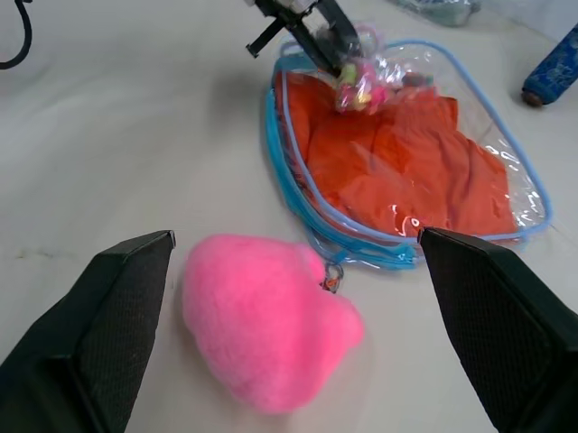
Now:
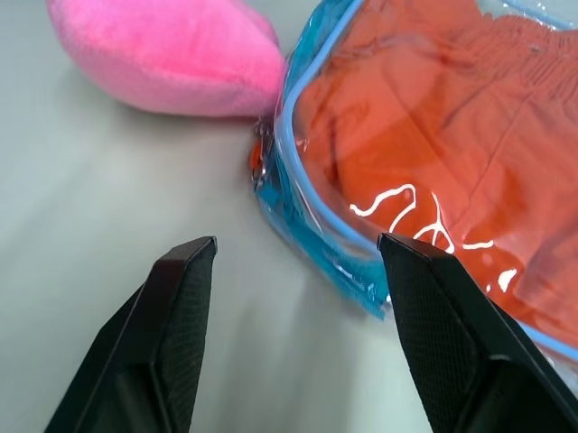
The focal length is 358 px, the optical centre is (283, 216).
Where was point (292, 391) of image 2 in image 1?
hidden
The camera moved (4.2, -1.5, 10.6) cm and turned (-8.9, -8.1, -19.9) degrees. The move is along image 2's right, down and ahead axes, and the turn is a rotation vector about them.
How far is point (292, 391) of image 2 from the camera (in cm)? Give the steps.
In image 1: hidden, so can't triangulate
Depth ≈ 12.5 cm
